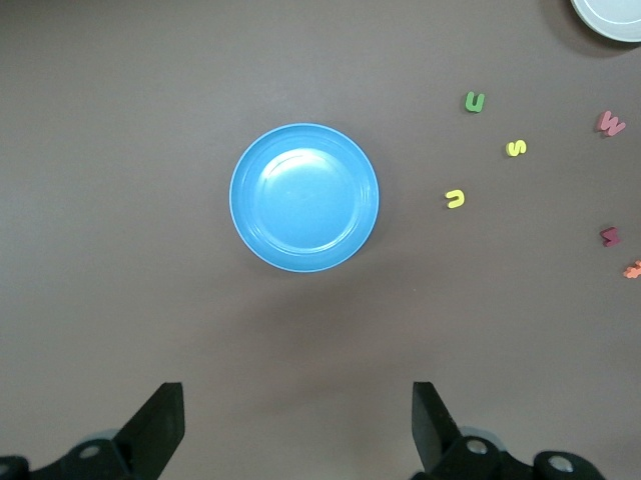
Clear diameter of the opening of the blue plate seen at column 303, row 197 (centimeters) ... 18.6
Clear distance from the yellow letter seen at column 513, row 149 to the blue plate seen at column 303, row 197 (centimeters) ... 18.7
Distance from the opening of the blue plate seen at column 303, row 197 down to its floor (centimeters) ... 1.7
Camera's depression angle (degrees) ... 79
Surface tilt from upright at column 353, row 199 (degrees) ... 82
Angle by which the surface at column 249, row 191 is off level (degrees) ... 17
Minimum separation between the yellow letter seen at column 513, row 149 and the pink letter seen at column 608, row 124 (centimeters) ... 10.2
